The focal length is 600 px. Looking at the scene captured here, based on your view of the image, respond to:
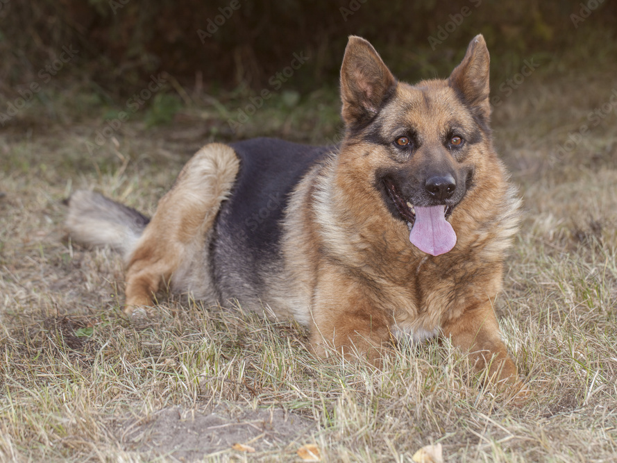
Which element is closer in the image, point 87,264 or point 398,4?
point 87,264

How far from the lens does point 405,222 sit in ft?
10.2

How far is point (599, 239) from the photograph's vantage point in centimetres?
428

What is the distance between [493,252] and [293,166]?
1.46 metres

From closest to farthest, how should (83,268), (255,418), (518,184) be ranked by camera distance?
(255,418) → (83,268) → (518,184)

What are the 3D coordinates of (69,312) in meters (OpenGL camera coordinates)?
(-1.45, -0.49, -3.64)

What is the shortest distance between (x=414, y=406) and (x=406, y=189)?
107 centimetres

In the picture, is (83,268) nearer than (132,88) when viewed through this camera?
Yes

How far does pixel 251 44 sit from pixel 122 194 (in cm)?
385

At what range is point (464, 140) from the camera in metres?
3.15

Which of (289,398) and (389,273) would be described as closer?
(289,398)

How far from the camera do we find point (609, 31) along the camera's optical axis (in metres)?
8.68

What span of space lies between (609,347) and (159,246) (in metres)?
2.82

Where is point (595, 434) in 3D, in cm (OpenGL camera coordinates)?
(107, -76, -224)

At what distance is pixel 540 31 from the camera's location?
8.39 meters

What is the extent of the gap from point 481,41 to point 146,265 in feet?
8.47

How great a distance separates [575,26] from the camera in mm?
8768

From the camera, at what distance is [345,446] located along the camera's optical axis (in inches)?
87.9

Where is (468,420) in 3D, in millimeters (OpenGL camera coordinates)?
(632, -747, -2375)

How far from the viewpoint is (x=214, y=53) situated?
336 inches

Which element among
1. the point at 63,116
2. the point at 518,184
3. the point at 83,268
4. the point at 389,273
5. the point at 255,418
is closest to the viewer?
the point at 255,418

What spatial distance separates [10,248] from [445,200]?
10.9 ft

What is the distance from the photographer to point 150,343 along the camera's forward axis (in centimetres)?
317
